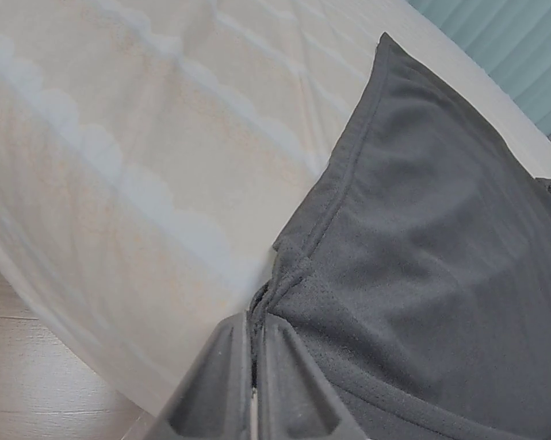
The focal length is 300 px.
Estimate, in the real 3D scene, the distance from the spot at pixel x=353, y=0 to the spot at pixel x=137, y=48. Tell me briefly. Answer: ~48.2 cm
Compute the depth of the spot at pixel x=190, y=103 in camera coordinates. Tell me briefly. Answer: About 13.9 cm.
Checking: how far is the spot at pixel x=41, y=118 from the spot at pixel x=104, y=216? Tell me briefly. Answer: I get 5.4 cm.
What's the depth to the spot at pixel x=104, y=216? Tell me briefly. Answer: Approximately 10.6 cm.
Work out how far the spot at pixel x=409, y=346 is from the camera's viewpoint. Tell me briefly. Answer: Estimated at 14.0 cm.
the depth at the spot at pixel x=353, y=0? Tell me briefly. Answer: Close to 44.2 cm.
